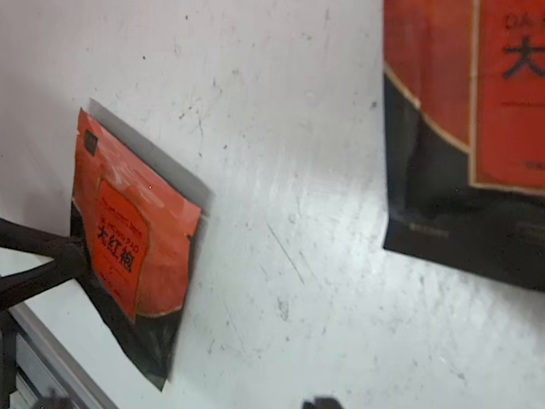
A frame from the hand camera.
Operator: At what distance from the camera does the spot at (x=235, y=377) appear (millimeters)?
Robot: About 192mm.
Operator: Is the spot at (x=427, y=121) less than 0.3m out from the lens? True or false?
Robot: True.
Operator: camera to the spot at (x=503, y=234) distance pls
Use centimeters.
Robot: About 12.0cm.
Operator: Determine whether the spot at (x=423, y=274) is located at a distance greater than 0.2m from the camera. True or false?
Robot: False.
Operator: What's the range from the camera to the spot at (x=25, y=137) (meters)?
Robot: It's 0.256m away.
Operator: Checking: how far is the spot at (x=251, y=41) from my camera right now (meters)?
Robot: Somewhere near 0.153m.
